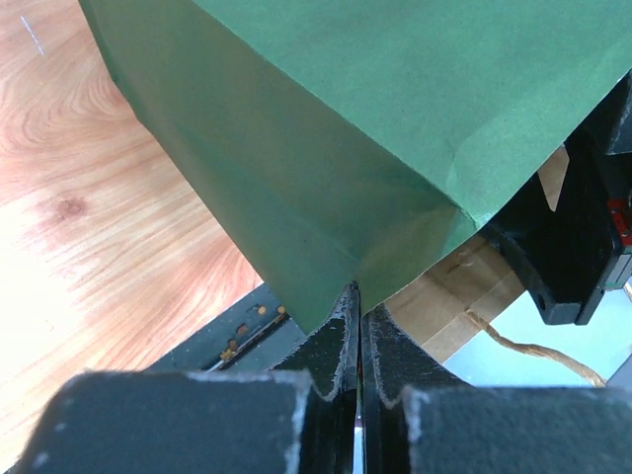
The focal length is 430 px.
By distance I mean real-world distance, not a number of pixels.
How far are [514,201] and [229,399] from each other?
0.182 m

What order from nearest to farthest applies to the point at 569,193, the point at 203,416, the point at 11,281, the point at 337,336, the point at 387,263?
the point at 203,416 < the point at 337,336 < the point at 387,263 < the point at 569,193 < the point at 11,281

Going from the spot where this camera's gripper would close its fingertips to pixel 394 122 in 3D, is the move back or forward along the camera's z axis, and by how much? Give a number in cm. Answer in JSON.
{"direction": "back", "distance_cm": 4.2}

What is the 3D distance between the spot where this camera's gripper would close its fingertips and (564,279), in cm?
8.6

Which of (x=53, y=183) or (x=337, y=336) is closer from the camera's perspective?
(x=337, y=336)

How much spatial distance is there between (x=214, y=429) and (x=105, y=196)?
0.297 meters

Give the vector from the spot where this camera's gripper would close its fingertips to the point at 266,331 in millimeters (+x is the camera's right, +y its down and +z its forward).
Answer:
(-56, 59, 209)

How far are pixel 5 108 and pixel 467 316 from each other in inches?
11.30

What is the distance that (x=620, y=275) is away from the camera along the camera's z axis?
13.5 cm

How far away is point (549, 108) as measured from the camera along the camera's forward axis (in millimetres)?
97

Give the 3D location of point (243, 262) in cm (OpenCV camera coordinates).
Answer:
(-5.5, 2.0, 33.8)

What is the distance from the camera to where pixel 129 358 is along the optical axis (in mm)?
307

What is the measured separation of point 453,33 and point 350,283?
3.11 inches

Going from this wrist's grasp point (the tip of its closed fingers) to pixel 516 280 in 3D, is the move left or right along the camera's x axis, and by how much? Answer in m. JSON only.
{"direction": "right", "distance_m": 0.076}

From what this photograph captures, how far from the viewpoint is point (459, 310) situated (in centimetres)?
18.6

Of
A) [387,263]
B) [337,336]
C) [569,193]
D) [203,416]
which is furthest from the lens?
[569,193]

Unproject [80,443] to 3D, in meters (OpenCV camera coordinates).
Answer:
(-0.017, 0.015, 0.032)

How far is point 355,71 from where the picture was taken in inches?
4.52

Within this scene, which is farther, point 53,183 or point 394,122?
point 53,183

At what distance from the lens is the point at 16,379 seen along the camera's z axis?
0.280 m

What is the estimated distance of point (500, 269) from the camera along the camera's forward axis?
188 millimetres

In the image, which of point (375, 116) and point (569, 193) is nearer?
point (375, 116)

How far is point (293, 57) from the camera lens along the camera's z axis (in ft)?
0.400

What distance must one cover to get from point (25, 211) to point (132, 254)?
64 mm

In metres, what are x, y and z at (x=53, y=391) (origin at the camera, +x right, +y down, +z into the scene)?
(-0.165, 0.098, 0.288)

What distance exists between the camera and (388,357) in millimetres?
82
